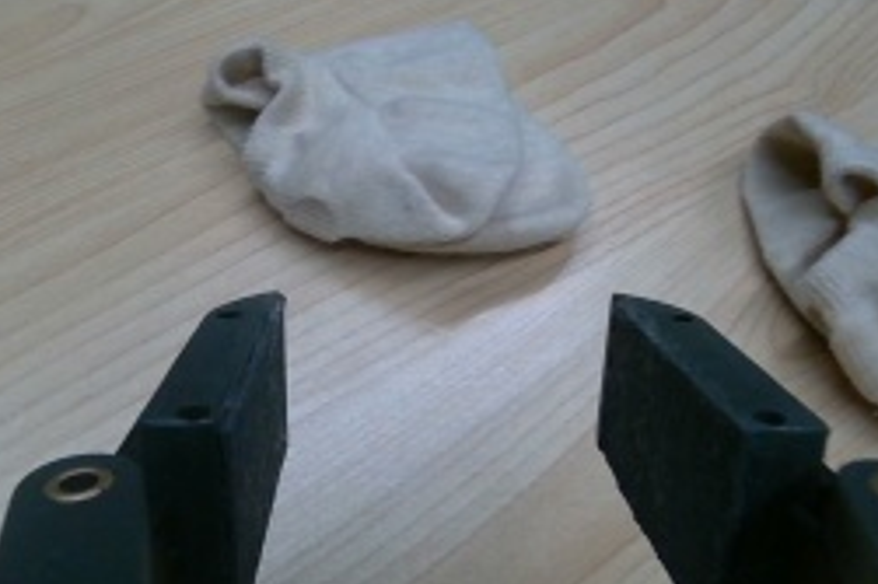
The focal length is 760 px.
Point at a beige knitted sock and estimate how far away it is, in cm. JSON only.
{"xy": [404, 162], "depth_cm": 17.7}
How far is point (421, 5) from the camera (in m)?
0.261
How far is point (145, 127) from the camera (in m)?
0.216
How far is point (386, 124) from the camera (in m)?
0.188
